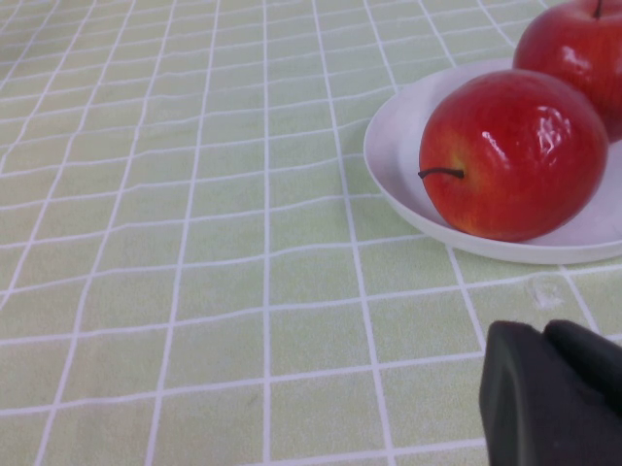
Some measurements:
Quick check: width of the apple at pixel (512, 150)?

3.2 in.

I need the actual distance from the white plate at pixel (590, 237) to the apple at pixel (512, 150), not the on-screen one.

3.1 in.

